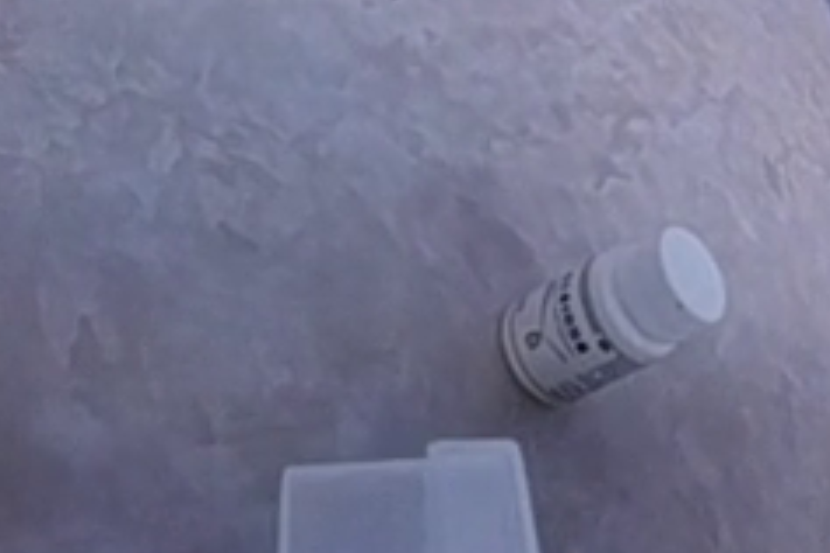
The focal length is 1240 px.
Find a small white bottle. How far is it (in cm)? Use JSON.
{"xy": [611, 316], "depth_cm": 32.9}
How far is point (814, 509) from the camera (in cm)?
44.8
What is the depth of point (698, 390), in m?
0.42
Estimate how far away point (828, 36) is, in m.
0.69
